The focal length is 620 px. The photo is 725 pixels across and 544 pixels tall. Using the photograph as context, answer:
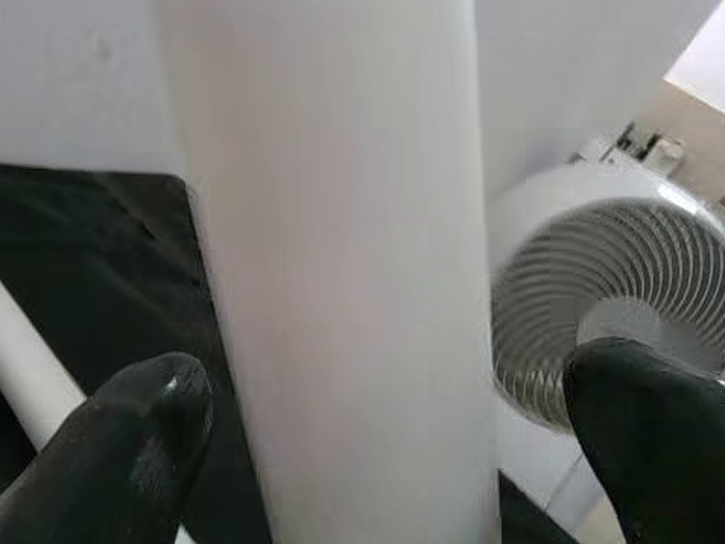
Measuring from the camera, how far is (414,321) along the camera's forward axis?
0.078m

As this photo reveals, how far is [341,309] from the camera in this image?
0.246ft

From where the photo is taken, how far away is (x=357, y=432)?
0.261ft

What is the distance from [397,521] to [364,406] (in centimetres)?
1.8

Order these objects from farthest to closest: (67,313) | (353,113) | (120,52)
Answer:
1. (120,52)
2. (67,313)
3. (353,113)

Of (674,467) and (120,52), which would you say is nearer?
(674,467)

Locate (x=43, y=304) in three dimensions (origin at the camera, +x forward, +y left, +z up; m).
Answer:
(0.390, 0.207, -0.021)

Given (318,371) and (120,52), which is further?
(120,52)

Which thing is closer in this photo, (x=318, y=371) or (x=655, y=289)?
(x=318, y=371)

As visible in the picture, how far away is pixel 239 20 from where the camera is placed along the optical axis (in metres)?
0.067

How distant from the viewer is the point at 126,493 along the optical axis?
0.211 feet

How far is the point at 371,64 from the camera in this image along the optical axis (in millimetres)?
70

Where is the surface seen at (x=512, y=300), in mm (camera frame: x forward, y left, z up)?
(567, -137, -26)

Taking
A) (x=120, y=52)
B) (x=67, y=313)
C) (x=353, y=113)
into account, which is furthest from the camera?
(x=120, y=52)

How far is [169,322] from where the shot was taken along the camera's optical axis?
44.8 centimetres

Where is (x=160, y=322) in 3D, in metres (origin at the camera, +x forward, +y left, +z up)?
(0.442, 0.147, -0.037)

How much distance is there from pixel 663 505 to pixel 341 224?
0.051 meters

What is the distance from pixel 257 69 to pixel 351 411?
0.043 metres

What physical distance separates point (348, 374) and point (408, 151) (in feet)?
0.093

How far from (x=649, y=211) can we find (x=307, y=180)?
1.803 ft

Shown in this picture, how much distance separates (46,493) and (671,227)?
590 millimetres

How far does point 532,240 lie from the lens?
21.54 inches

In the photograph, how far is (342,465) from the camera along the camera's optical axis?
0.265 ft
